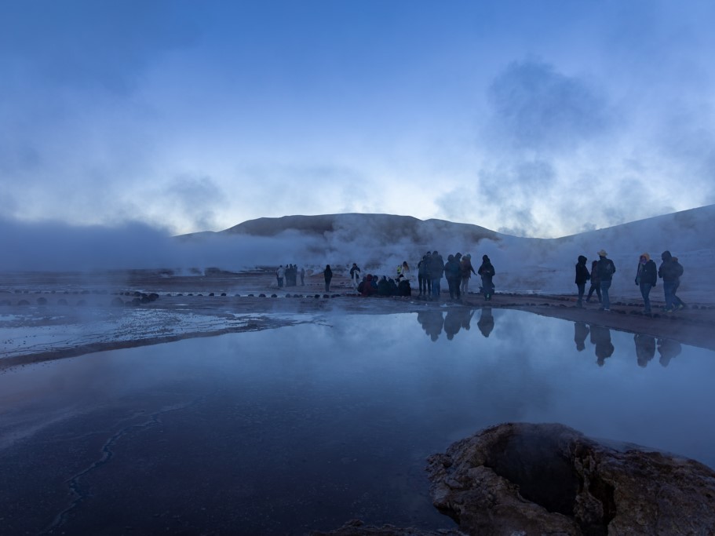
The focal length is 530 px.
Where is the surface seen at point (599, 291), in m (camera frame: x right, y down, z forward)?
(6.67, 0.65, 14.62)

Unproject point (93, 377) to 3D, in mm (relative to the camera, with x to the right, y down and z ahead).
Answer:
(-3081, 1272, 6174)

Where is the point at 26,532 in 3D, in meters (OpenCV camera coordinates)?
(-1.74, 1.39, 2.78)

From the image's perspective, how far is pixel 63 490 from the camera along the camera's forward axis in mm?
3243

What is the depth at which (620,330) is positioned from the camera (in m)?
9.96

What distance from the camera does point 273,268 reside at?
5301 centimetres

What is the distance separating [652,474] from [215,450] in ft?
9.36

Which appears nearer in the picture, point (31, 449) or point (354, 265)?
point (31, 449)

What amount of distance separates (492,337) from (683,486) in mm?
6466

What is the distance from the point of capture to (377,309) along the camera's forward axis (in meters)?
14.6

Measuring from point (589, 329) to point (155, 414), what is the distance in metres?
8.36

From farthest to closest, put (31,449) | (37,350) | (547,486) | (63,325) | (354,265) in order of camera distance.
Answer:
1. (354,265)
2. (63,325)
3. (37,350)
4. (31,449)
5. (547,486)

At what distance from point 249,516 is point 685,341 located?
829 cm

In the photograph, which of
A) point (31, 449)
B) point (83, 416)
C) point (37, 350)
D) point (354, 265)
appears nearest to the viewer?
point (31, 449)

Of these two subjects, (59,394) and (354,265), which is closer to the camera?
(59,394)

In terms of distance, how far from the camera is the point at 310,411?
4.82 meters

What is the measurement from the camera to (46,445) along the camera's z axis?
398cm

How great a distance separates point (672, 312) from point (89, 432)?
41.3 feet

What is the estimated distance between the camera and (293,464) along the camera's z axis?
3680 millimetres

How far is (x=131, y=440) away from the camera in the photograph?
4.09 m

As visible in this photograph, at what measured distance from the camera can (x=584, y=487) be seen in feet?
9.51

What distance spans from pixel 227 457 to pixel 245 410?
106 centimetres
